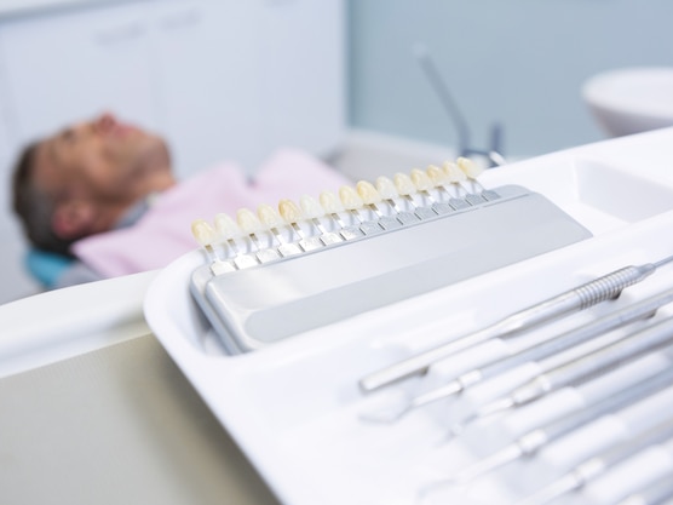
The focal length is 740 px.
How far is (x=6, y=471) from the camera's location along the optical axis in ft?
1.02

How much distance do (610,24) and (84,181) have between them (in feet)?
4.37

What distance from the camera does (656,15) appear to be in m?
1.78

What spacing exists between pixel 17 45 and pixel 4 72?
7 cm

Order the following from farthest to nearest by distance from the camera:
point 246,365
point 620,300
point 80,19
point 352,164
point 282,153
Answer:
point 352,164, point 80,19, point 282,153, point 620,300, point 246,365

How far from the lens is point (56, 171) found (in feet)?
4.82

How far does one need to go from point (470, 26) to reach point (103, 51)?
1020mm

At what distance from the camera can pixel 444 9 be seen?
7.10 ft

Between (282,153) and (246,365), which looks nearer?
(246,365)

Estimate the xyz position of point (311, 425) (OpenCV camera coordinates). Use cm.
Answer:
(-1, 8, 32)

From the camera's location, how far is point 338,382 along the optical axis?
0.33m

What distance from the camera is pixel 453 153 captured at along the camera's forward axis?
232 cm

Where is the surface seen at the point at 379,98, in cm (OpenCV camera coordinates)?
(14, -51, 246)

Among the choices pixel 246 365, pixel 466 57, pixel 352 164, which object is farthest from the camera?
pixel 352 164

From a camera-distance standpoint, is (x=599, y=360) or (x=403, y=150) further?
(x=403, y=150)

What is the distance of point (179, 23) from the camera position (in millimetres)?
2004

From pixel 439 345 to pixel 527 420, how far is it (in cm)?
6

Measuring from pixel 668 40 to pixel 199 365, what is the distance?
70.4 inches

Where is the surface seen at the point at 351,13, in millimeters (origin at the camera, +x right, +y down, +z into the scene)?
(50, -785, 2425)

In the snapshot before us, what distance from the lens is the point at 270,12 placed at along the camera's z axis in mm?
2214

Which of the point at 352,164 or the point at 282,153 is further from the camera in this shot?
the point at 352,164

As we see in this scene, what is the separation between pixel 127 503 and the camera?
11.5 inches

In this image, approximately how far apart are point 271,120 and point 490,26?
74cm
